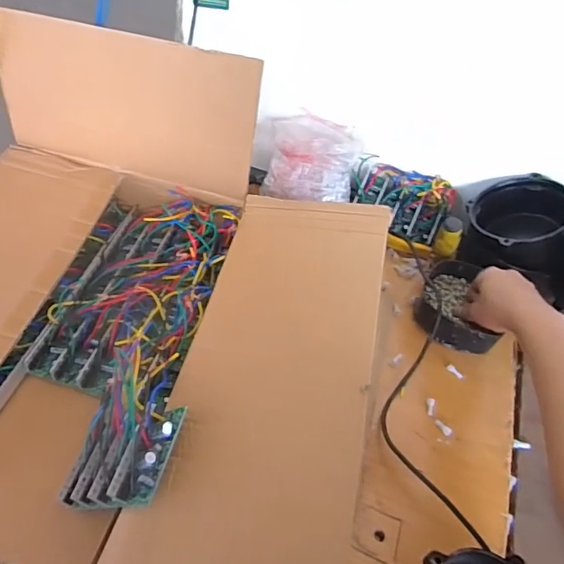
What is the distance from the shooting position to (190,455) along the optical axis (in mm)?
394

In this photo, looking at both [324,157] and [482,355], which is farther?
[324,157]

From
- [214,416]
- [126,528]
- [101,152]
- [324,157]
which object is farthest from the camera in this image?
[324,157]

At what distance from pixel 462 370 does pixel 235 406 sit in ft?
1.187

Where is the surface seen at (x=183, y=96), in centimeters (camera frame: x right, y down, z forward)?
(-12.3, -22.6, 57.7)

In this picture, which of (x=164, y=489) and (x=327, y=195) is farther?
(x=327, y=195)

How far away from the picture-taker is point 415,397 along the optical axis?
0.618m

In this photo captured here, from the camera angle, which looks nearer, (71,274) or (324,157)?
(71,274)

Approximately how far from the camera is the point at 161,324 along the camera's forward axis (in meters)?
0.535

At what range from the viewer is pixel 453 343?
66.2 cm

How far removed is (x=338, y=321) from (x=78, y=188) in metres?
0.367

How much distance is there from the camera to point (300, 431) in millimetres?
408

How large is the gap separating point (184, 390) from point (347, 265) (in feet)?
0.711

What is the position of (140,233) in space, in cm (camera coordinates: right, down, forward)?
(-19.3, -6.6, 63.7)

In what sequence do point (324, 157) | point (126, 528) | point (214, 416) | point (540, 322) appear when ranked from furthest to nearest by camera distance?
point (324, 157), point (540, 322), point (214, 416), point (126, 528)

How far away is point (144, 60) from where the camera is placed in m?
0.556

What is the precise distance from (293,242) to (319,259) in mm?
42

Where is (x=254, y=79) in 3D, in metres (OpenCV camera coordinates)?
(-0.033, -0.222, 0.524)

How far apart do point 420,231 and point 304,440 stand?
48.9 centimetres

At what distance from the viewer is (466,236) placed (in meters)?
0.726

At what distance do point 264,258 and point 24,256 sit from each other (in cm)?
27.9

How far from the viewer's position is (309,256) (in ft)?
1.784

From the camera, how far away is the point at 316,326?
0.476m
